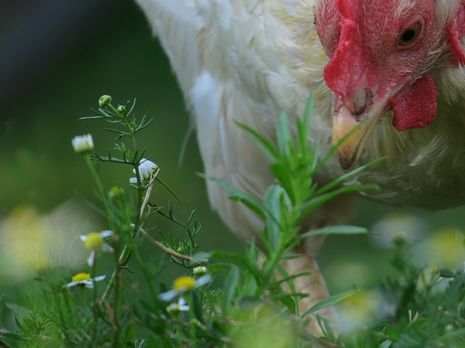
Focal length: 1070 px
how long the small daisy at column 184, row 286 in real life
Answer in cm.
1.7 centimeters
